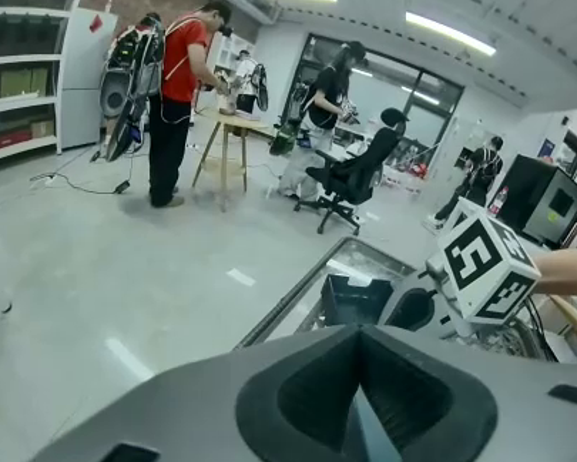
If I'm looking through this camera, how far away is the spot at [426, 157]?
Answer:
Approximately 3.474m
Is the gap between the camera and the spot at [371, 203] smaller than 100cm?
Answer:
No
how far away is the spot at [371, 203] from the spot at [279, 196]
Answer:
Approximately 1.271m
